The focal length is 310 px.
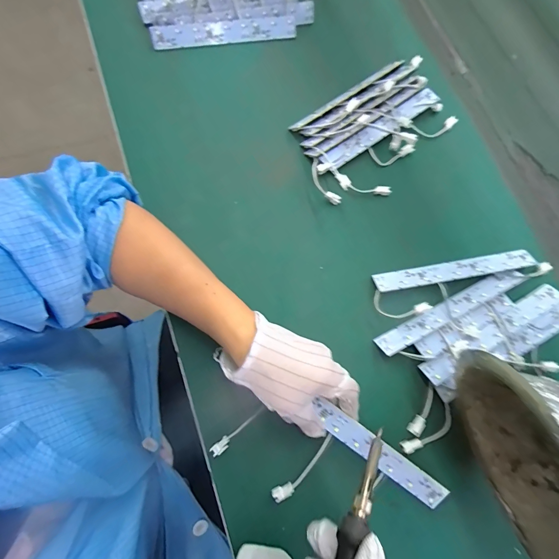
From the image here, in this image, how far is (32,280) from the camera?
22.4 cm

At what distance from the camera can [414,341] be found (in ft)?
1.076

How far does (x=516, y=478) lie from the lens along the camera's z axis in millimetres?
280

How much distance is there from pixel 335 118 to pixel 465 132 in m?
0.182

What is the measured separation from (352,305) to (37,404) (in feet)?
0.973

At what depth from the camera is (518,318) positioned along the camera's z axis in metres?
0.349

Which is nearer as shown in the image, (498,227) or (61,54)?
(498,227)

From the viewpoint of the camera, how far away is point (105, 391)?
1.089 ft

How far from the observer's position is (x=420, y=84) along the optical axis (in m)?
0.420

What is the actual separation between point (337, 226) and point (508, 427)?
0.266 m

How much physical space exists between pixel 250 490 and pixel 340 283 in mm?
228

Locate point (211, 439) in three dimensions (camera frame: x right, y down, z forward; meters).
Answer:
(-0.064, 0.151, 0.291)

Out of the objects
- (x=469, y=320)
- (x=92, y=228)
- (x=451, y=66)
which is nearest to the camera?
(x=92, y=228)

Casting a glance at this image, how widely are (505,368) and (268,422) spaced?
20.4 centimetres

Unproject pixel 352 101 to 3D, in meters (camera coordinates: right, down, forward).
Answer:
(0.094, -0.228, 0.395)

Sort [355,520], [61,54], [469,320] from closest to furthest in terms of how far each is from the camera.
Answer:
[355,520], [469,320], [61,54]

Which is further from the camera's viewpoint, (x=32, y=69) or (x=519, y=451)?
(x=32, y=69)

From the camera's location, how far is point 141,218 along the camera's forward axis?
28.4cm

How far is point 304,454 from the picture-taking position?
299mm

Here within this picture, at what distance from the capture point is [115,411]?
331 mm

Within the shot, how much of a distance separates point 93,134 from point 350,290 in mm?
1463

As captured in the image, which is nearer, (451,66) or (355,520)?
(355,520)

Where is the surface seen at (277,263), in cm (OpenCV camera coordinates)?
(-0.2, -1.8, 35.6)
